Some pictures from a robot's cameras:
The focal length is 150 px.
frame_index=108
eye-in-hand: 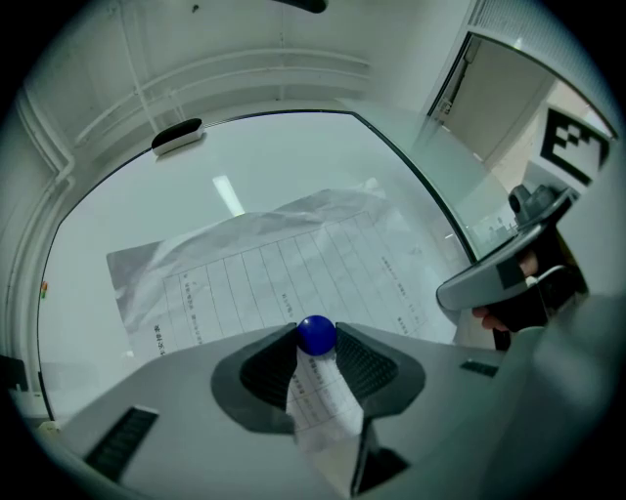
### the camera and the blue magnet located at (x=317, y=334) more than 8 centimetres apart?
Yes

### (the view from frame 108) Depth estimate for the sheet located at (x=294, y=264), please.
It's about 12.5 centimetres away.

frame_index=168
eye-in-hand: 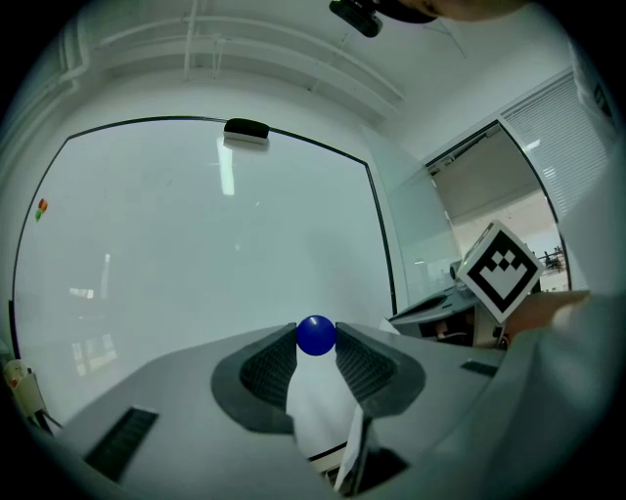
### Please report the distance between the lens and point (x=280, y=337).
Close to 8.6 centimetres.

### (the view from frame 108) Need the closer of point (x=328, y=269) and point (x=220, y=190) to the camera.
Point (x=328, y=269) is closer.

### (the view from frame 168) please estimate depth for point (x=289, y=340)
9.6 centimetres from the camera.

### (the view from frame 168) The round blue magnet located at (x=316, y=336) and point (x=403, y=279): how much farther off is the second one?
It's 44.7 centimetres deeper.

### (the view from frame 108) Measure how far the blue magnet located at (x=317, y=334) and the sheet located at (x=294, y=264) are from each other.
approx 6.1 centimetres

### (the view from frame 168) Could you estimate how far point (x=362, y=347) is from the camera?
Estimated at 7.4 centimetres.

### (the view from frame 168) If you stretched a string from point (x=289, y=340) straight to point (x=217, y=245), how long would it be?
Roughly 21.0 centimetres.

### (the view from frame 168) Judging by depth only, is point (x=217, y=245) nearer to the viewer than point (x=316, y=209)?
Yes

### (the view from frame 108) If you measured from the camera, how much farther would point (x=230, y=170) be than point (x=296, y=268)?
By about 4.4 centimetres.

